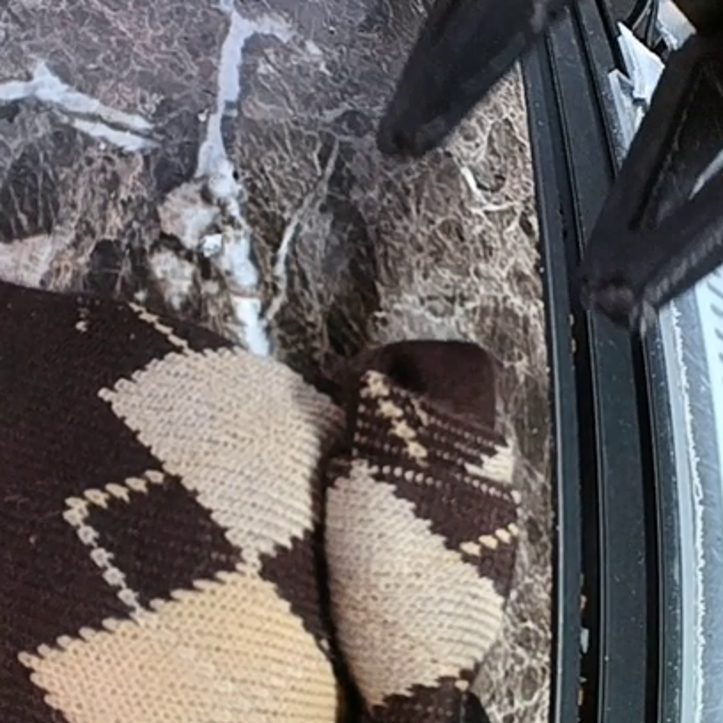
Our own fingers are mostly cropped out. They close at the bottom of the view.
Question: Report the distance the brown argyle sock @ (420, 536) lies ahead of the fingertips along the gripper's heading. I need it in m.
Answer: 0.008 m

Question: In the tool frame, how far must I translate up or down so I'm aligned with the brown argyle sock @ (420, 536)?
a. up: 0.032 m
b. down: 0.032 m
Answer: a

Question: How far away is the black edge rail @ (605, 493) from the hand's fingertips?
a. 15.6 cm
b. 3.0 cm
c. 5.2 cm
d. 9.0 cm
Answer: d

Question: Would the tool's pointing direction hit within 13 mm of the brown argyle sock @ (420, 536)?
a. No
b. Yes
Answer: a

